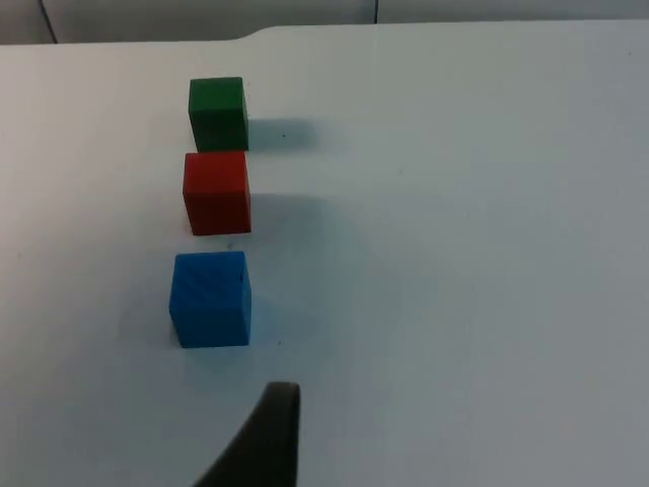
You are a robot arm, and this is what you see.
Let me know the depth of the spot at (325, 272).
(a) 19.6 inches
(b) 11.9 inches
a

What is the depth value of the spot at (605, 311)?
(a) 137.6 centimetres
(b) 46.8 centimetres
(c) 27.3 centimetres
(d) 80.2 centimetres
b

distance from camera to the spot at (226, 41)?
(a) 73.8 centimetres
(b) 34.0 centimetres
a

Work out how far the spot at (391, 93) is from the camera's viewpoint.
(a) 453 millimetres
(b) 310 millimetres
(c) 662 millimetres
c

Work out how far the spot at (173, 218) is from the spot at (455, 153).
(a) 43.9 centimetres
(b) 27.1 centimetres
b

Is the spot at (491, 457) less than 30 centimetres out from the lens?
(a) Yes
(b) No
b

